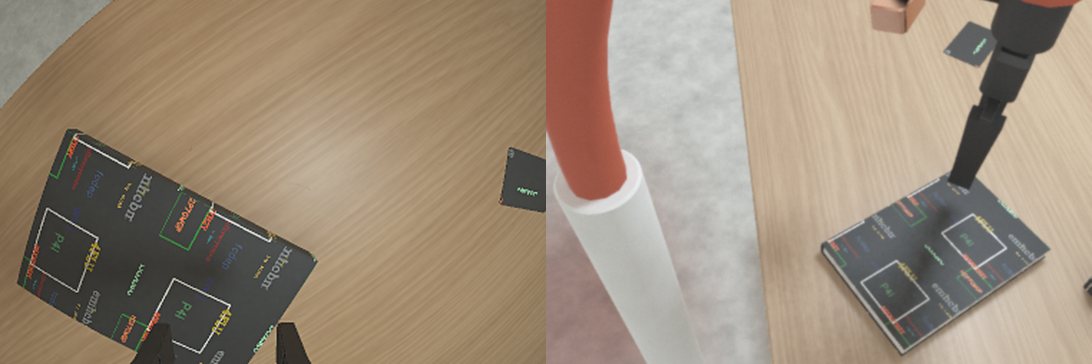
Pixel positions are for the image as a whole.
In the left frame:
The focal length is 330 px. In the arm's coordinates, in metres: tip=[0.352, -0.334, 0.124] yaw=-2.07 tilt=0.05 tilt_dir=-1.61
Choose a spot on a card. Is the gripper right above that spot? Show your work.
Card: pixel (526, 181)
Where the gripper would land: (224, 274)
Gap right in the image ~ 0.289 m
Gap up in the image ~ 0.057 m
Image right, in the arm's axes = (cos(yaw), sin(yaw)) = (cos(-2.07), sin(-2.07)) = (-0.479, -0.878)
Image up, in the arm's axes = (-sin(yaw), cos(yaw)) = (0.878, -0.479)
Move = gap right * image right + gap up * image up = 0.289 * (-0.479, -0.878) + 0.057 * (0.878, -0.479) = (-0.088, -0.281) m
Goal = tip + move = (0.352, -0.334) + (-0.088, -0.281) = (0.264, -0.615) m
Length of the move = sqrt((-0.088)**2 + (-0.281)**2) = 0.294 m
Lined up (within 0.02 m)? 0.294 >= 0.02, so no
